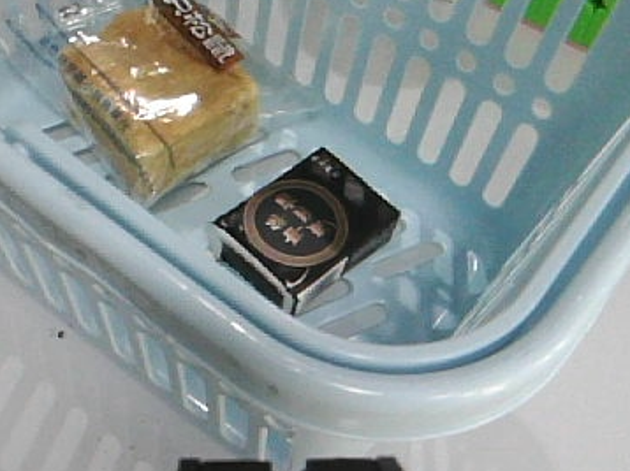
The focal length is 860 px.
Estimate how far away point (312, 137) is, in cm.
45.3
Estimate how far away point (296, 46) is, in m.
0.430
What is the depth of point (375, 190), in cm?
41.2
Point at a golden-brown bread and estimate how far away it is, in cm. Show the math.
Location: (162, 111)
Endpoints: (115, 19), (205, 163)
Size in the image = √((205 − 115)² + (163 − 19)²) = 170 px
Actual size ≈ 8.2 cm
Depth = focal length × actual size / size in the image = 860 × 8.2 / 170 = 41.5 cm
